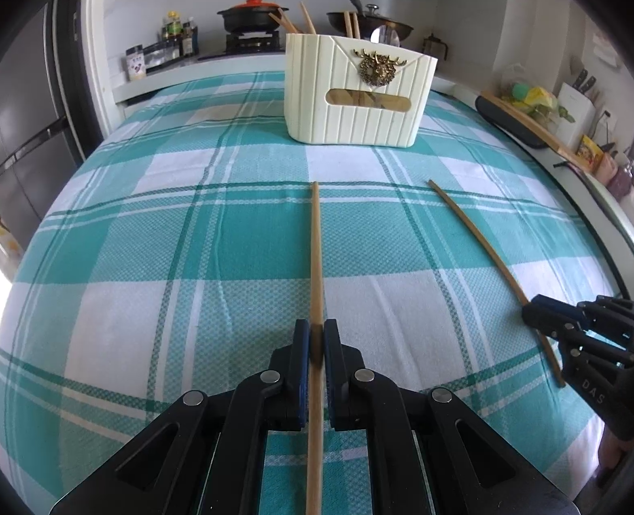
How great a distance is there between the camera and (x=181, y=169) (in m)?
0.22

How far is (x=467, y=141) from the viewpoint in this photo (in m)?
0.34

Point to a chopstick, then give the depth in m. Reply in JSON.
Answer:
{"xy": [316, 255], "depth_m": 0.156}

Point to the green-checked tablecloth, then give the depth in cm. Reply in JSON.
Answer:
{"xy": [154, 255], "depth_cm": 15.0}

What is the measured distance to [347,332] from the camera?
130 mm

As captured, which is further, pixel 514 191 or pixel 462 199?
pixel 514 191

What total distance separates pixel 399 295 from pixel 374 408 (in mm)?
95

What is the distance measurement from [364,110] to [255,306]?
224 millimetres

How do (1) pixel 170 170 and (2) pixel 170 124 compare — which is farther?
(2) pixel 170 124

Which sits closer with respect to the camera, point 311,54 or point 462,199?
point 311,54

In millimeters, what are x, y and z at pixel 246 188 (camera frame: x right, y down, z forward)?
(-59, -59, 200)

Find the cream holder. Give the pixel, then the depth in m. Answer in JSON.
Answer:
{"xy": [358, 105], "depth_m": 0.226}

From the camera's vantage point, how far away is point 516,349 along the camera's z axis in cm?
12.4

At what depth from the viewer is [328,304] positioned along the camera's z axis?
0.14 m

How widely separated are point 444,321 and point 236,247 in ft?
0.47

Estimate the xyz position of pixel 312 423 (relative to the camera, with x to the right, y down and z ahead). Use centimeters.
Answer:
(-0.2, 7.5, 9.5)

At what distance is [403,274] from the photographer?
0.16 m

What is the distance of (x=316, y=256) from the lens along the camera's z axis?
155 millimetres

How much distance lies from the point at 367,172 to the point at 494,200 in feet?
0.52

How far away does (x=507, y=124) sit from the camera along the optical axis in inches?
16.36
